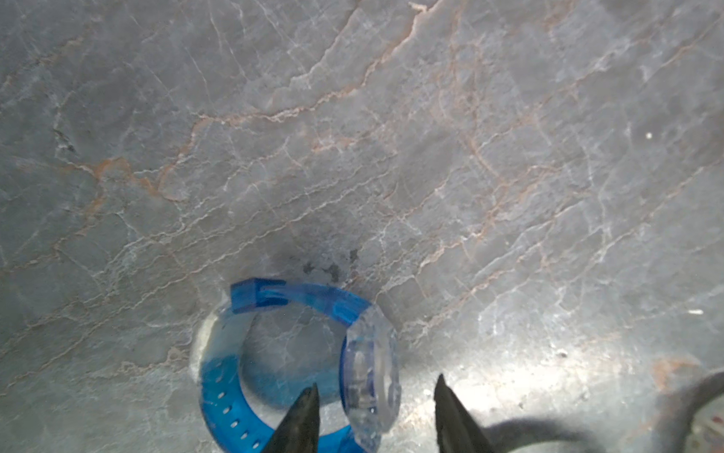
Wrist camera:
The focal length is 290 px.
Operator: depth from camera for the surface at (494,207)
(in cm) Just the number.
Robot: 11.9
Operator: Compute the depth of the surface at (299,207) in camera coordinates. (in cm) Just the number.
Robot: 12.6
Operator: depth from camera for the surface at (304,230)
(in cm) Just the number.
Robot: 12.6
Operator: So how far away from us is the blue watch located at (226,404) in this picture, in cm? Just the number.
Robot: 11.4
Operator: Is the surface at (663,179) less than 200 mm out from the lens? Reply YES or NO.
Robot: YES.
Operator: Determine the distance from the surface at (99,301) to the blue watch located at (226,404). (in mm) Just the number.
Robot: 76
